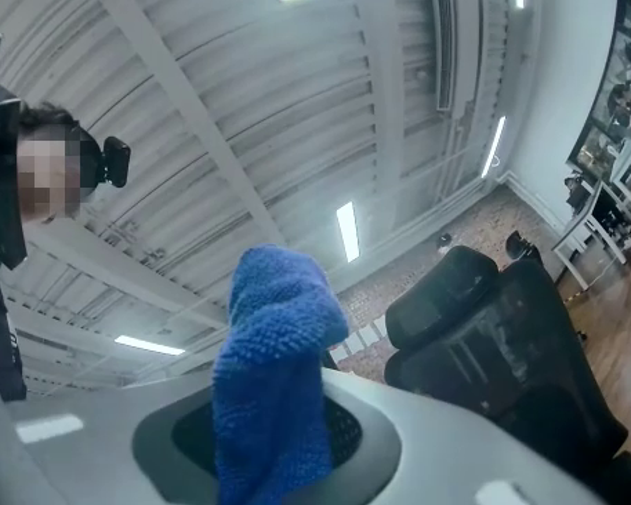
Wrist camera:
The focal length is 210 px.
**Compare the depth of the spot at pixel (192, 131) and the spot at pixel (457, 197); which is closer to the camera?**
spot at pixel (192, 131)

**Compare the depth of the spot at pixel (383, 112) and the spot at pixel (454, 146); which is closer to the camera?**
spot at pixel (383, 112)

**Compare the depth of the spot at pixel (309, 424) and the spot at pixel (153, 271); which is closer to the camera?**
spot at pixel (309, 424)

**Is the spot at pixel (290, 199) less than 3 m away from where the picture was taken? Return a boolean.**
True

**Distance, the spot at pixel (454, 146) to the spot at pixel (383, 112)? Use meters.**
1.49

